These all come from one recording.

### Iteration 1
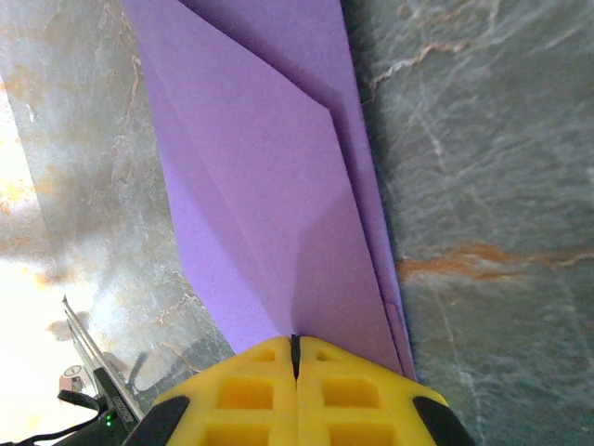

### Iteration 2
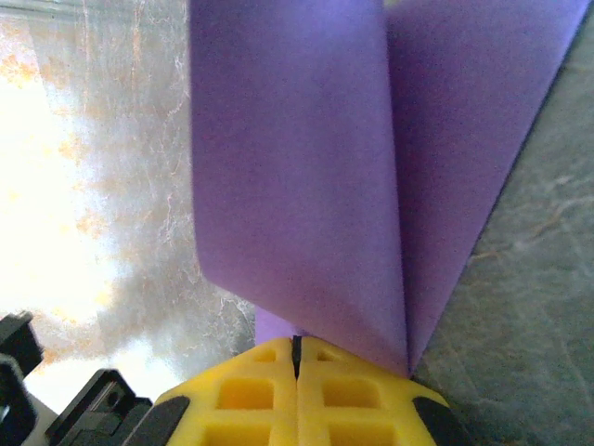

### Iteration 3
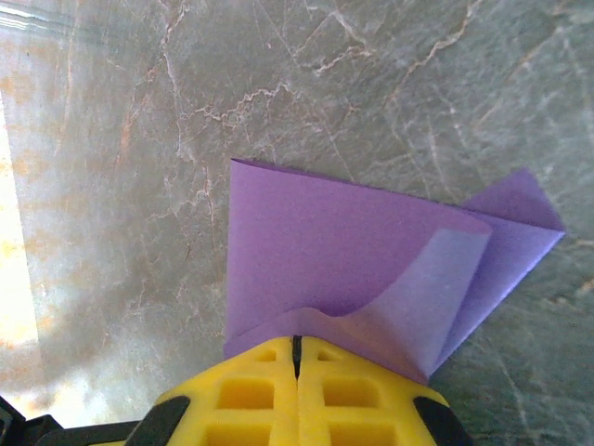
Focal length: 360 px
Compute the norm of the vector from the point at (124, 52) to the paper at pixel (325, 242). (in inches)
6 inches
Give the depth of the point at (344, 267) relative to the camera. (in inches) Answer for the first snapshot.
3 inches
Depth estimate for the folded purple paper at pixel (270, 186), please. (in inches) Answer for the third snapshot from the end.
3 inches
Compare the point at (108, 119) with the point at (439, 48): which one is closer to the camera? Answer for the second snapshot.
the point at (439, 48)
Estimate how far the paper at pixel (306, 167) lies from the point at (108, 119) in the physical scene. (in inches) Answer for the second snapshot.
9 inches
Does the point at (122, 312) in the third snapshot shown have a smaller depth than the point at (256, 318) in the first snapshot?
no
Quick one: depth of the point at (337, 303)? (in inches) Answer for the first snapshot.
3 inches
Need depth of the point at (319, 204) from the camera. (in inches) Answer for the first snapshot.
3 inches
